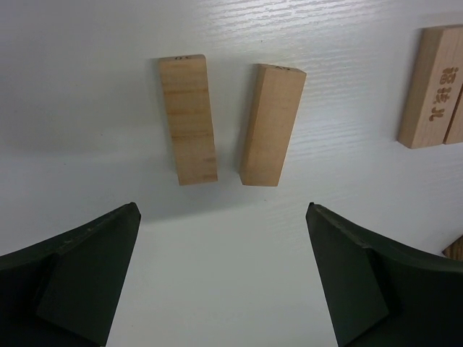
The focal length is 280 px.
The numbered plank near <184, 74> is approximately 2.4 cm in width.
